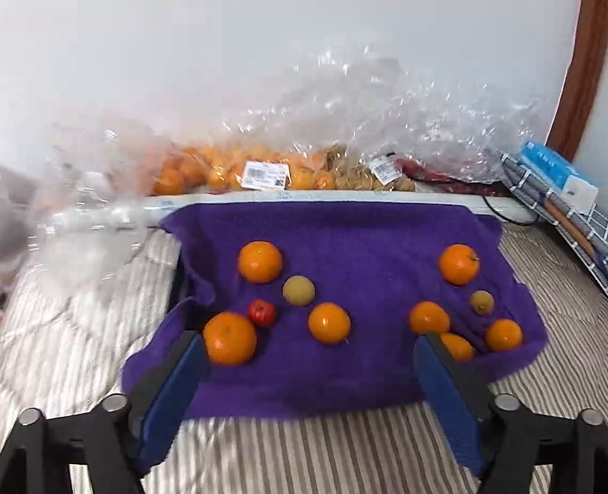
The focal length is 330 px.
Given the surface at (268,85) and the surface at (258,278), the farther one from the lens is the surface at (268,85).
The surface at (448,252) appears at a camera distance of 31 cm.
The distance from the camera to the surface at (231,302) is 28 cm.
